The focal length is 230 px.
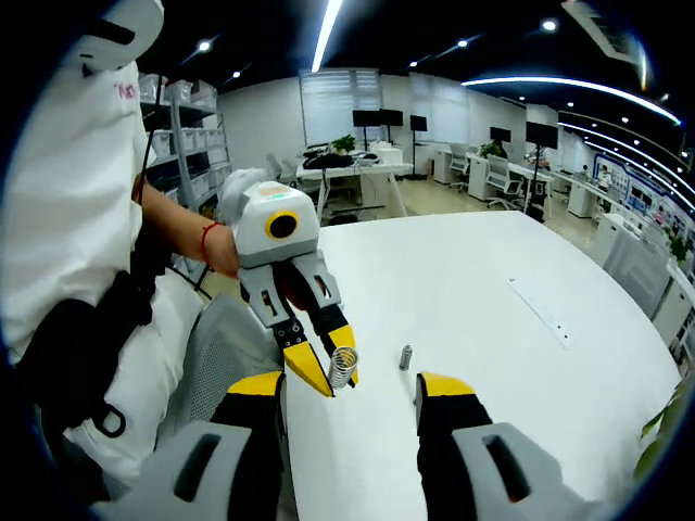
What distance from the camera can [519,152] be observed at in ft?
13.563

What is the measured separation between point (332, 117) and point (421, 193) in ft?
7.629

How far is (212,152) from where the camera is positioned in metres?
2.598

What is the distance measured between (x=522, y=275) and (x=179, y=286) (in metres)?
0.794

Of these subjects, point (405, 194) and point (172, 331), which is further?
point (405, 194)

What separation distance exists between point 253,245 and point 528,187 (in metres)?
3.946

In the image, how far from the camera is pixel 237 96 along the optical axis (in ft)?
10.445

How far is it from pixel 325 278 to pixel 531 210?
13.334 feet

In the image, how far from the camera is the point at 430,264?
623 mm

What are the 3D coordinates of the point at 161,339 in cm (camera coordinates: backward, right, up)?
(-16.7, -19.7, -7.3)

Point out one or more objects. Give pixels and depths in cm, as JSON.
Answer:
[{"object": "held spring", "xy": [342, 366], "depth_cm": 14.0}]

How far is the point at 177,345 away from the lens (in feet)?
0.602

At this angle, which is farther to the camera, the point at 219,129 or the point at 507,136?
the point at 507,136

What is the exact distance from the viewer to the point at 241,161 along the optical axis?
3.891m

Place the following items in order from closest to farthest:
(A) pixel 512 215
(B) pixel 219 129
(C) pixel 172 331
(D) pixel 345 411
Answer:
(C) pixel 172 331 < (D) pixel 345 411 < (A) pixel 512 215 < (B) pixel 219 129

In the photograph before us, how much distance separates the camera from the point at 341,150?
2861 millimetres

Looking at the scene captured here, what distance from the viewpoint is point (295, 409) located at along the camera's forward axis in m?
0.307

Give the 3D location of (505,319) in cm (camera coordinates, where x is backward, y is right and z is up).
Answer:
(-42.2, 34.5, -11.4)
